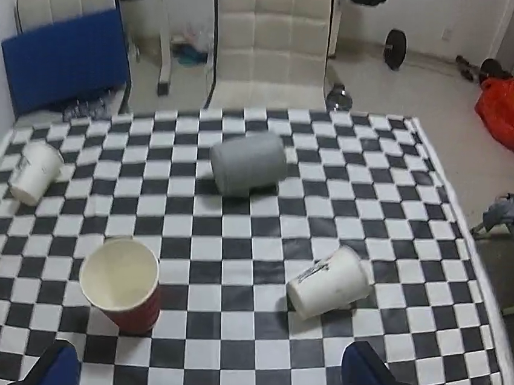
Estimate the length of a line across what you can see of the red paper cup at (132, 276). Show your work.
Physical span: about 8.5 cm
Opposite edges: (103, 312), (152, 253)
Span in the image = sqrt((152 - 103)^2 + (312 - 253)^2) = 77 px
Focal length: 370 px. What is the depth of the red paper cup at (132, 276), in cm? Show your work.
Distance from the camera = focal length * physical span / span in the image = 370 * 8.5 / 77 = 40.8 cm
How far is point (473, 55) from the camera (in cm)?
216.9
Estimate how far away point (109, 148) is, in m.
0.665
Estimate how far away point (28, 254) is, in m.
0.541
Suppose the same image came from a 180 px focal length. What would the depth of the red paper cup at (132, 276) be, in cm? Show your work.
Distance from the camera = focal length * physical span / span in the image = 180 * 8.5 / 77 = 19.9 cm
